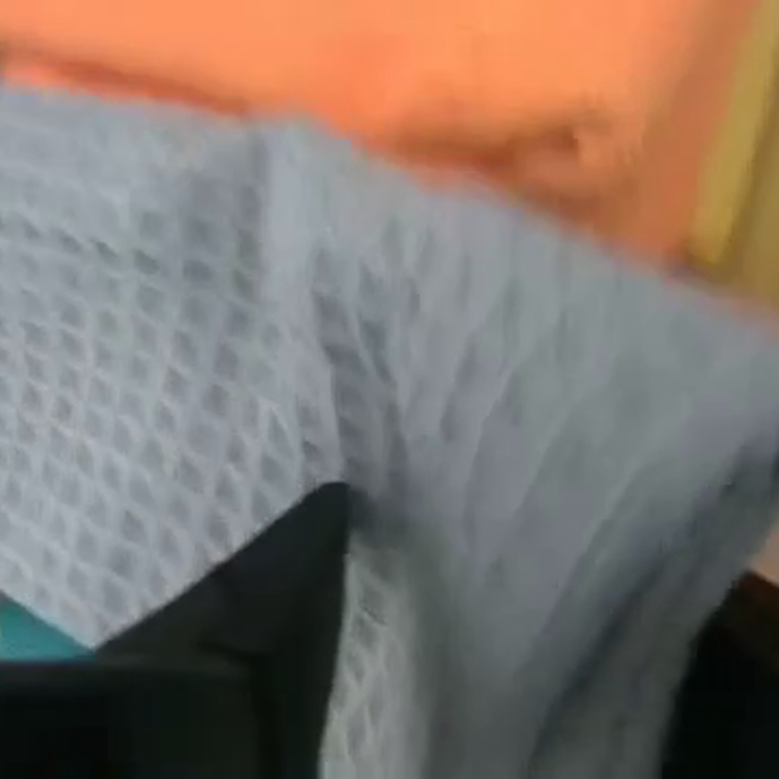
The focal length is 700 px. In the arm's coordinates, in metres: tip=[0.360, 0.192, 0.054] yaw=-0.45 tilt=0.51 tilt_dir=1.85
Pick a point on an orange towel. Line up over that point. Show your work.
Orange towel: at (555, 96)
Spot straight below the gripper: (456, 519)
Offset right in the image ≈ 0.016 m
Offset up in the image ≈ 0.062 m
Image right, in the arm's axes = (cos(yaw), sin(yaw)) = (cos(-0.45), sin(-0.45)) = (0.900, -0.435)
Image up, in the arm's axes = (-sin(yaw), cos(yaw)) = (0.435, 0.900)
Move = offset right × image right + offset up × image up = 0.016 × (0.900, -0.435) + 0.062 × (0.435, 0.900) = (0.041, 0.049) m
Goal = tip + move = (0.360, 0.192) + (0.041, 0.049) = (0.401, 0.241) m
Distance to move = √(0.041² + 0.049²) = 0.064 m
Lined up before moving (within 0.02 m)? 0.064 ≥ 0.02, so no
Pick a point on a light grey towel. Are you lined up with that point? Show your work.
Light grey towel: at (156, 317)
Spot straight below the gripper: (456, 519)
Offset right in the image ≈ -0.053 m
Offset up in the image ≈ 0.033 m
Image right, in the arm's axes = (cos(yaw), sin(yaw)) = (cos(-0.45), sin(-0.45)) = (0.900, -0.435)
Image up, in the arm's axes = (-sin(yaw), cos(yaw)) = (0.435, 0.900)
Move = offset right × image right + offset up × image up = -0.053 × (0.900, -0.435) + 0.033 × (0.435, 0.900) = (-0.033, 0.053) m
Goal = tip + move = (0.360, 0.192) + (-0.033, 0.053) = (0.327, 0.245) m
Distance to move = √((-0.033)² + 0.053²) = 0.062 m
Lined up (within 0.02 m)? 0.062 ≥ 0.02, so no
